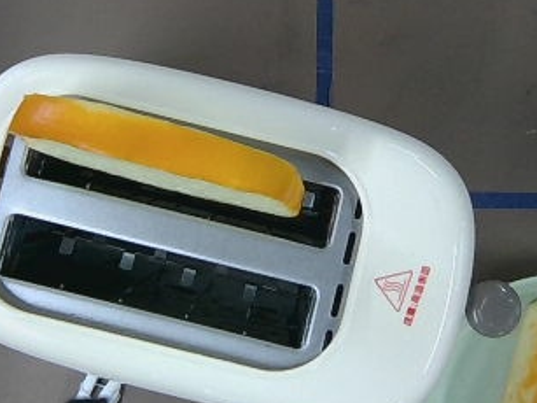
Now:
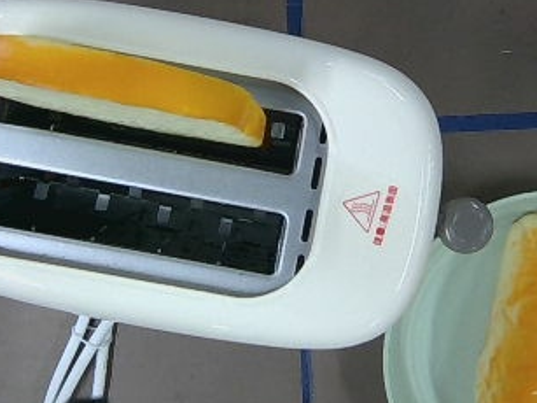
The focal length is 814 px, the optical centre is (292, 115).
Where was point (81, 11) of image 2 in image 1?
[127, 73]
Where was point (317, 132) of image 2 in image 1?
[352, 207]
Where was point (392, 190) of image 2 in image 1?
[425, 270]
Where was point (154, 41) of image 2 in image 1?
[197, 107]
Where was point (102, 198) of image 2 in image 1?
[127, 257]
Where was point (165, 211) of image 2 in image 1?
[189, 274]
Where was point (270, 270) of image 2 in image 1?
[295, 343]
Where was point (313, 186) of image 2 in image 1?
[346, 261]
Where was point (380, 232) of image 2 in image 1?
[411, 312]
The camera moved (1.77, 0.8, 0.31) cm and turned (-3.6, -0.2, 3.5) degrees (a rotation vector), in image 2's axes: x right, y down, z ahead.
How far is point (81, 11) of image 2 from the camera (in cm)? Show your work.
Same point in image 1: (127, 73)
Lens distortion: small
With the camera's turn undone = (127, 73) rotated by (3.6, 0.2, -3.5) degrees = (125, 32)
Disparity in x = 125 - 81 = 44 px
Pixels from centre = 125 - 292 = -167 px
Depth = (focal length * move right - pixels from centre * move ahead) / disparity = (814 * 1.77 - (-167) * 0.31) / 44 = (1440.78 - (-51.77)) / 44 = 1492.55 / 44 = 33.9 cm
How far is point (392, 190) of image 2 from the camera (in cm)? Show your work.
Same point in image 1: (425, 270)
Lens distortion: small
With the camera's turn undone = (425, 270) rotated by (3.6, 0.2, -3.5) degrees = (434, 209)
Disparity in x = 434 - 392 = 42 px
Pixels from centre = 434 - 292 = 142 px
Depth = (focal length * move right - pixels from centre * move ahead) / disparity = (814 * 1.77 - 142 * 0.31) / 42 = (1440.78 - 44.02) / 42 = 1396.76 / 42 = 33.3 cm
